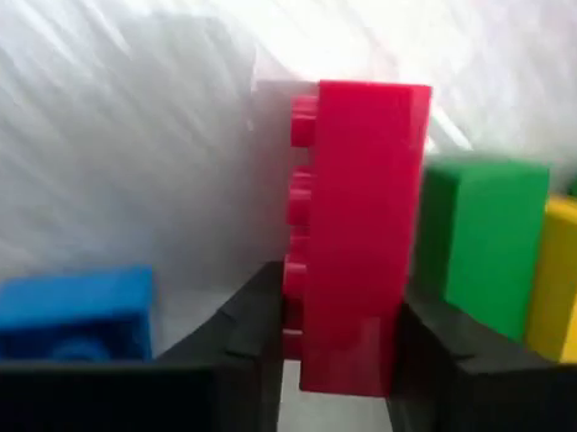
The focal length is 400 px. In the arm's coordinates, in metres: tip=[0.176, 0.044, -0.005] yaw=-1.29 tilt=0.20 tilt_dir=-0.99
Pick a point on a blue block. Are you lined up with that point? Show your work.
Blue block: pixel (62, 311)
Spot straight below the gripper: (327, 277)
Error right in the picture ≈ -0.061 m
Error up in the picture ≈ 0.006 m (as if seen from straight overhead; perspective puts the point's pixel below the landing spot)
Picture right, in the arm's axes = (cos(yaw), sin(yaw)) = (cos(-1.29), sin(-1.29)) = (0.277, -0.961)
Picture up, in the arm's axes = (-sin(yaw), cos(yaw)) = (0.961, 0.277)
Move = error right * picture right + error up * picture up = -0.061 * (0.277, -0.961) + 0.006 * (0.961, 0.277) = (-0.011, 0.060) m
Goal = tip + move = (0.176, 0.044) + (-0.011, 0.060) = (0.165, 0.104) m
Length of the move = sqrt((-0.011)^2 + 0.060^2) = 0.061 m
Lined up (within 0.02 m)? 0.061 >= 0.02, so no
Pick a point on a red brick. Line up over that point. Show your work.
Red brick: pixel (358, 210)
Spot straight below the gripper: (327, 277)
Error right in the picture ≈ -0.003 m
Error up in the picture ≈ 0.027 m
Picture right, in the arm's axes = (cos(yaw), sin(yaw)) = (cos(-1.29), sin(-1.29)) = (0.277, -0.961)
Picture up, in the arm's axes = (-sin(yaw), cos(yaw)) = (0.961, 0.277)
Move = error right * picture right + error up * picture up = -0.003 * (0.277, -0.961) + 0.027 * (0.961, 0.277) = (0.025, 0.010) m
Goal = tip + move = (0.176, 0.044) + (0.025, 0.010) = (0.201, 0.054) m
Length of the move = sqrt(0.025^2 + 0.010^2) = 0.027 m
Lined up before moving (within 0.02 m)? 0.027 >= 0.02, so no
